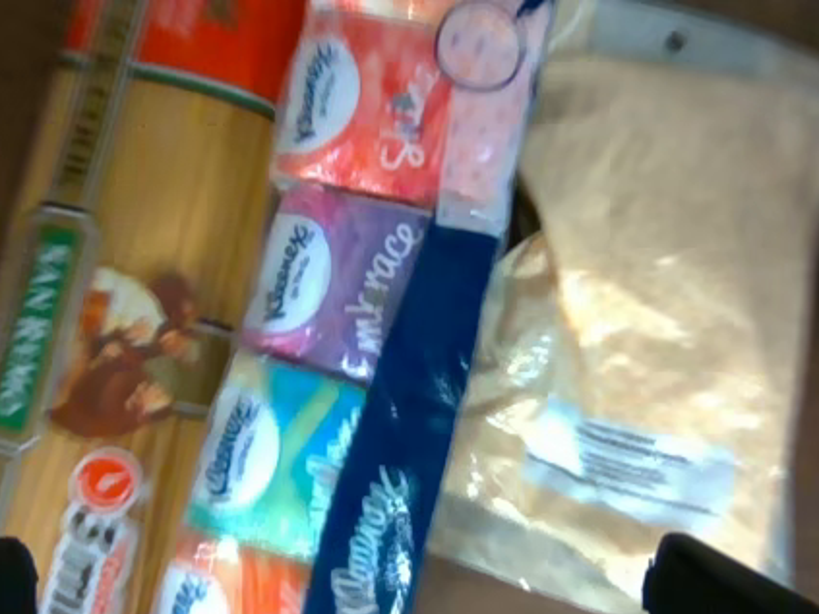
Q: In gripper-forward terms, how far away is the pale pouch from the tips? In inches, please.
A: 4.8 inches.
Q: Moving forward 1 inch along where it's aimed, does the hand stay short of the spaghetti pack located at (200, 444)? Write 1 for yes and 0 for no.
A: 1
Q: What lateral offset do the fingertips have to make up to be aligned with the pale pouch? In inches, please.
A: Right by 3.8 inches.
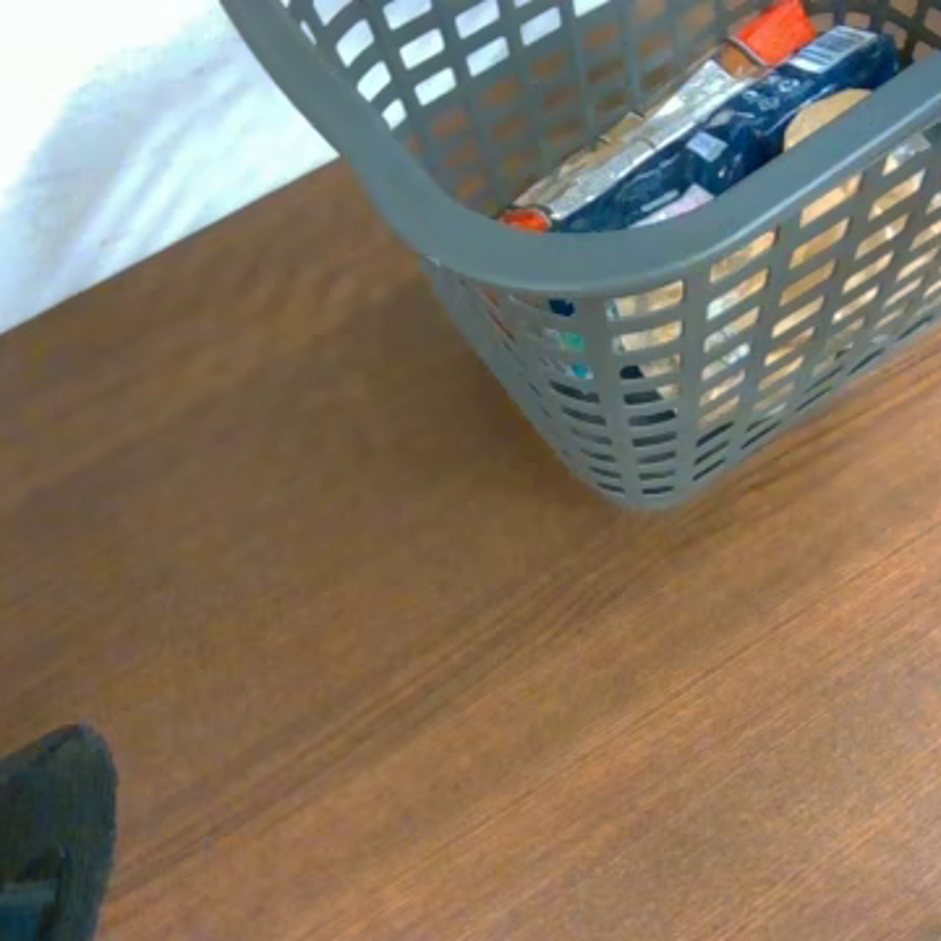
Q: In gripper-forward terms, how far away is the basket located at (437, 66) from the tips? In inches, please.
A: 17.0 inches.
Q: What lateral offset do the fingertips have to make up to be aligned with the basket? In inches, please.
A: Left by 3.1 inches.
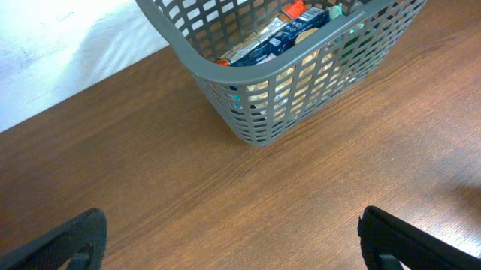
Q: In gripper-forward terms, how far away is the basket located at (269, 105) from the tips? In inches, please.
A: 8.9 inches.
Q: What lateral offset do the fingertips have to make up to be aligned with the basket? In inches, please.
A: Right by 1.4 inches.
